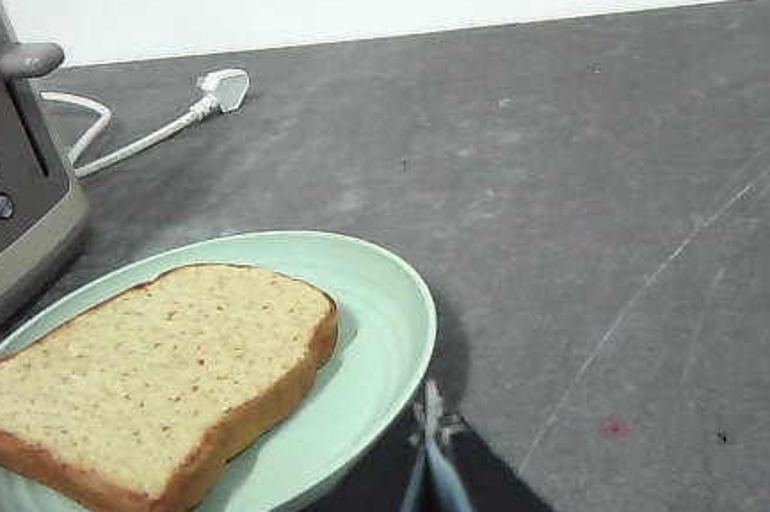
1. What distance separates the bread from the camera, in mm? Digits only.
314
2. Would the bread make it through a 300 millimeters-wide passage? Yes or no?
yes
